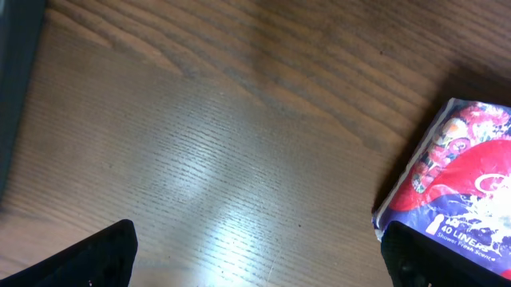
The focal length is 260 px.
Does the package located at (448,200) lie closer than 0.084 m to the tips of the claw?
no
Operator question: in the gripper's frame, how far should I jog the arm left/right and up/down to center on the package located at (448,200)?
right 0.130 m; down 0.038 m
